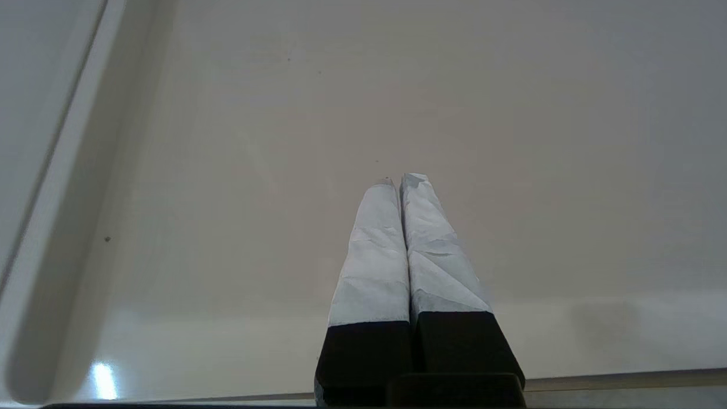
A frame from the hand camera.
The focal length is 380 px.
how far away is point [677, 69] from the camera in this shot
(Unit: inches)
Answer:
That's 10.0 inches.
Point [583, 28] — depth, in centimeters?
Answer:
The camera is 27.2 centimeters from point [583, 28].
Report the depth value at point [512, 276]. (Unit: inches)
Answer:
8.0 inches or so.
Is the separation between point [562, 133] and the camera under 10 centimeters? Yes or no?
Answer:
No
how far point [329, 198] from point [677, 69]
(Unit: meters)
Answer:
My estimate is 0.247 meters.
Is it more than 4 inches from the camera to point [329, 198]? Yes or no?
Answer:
Yes
